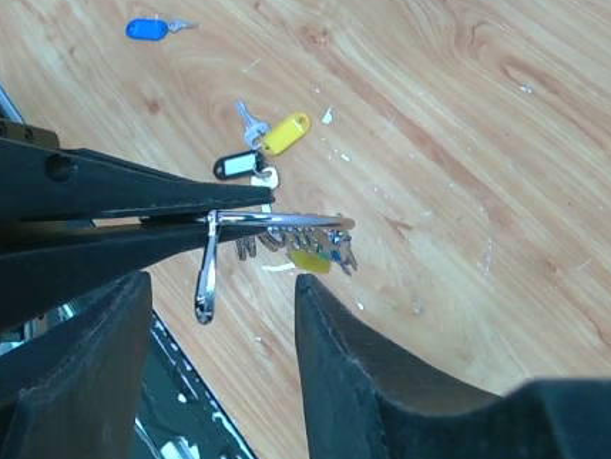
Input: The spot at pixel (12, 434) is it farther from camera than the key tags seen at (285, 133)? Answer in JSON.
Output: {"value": false}
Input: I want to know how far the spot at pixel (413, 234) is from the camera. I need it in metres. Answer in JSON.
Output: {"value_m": 0.451}
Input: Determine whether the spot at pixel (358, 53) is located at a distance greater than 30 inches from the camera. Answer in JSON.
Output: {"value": false}
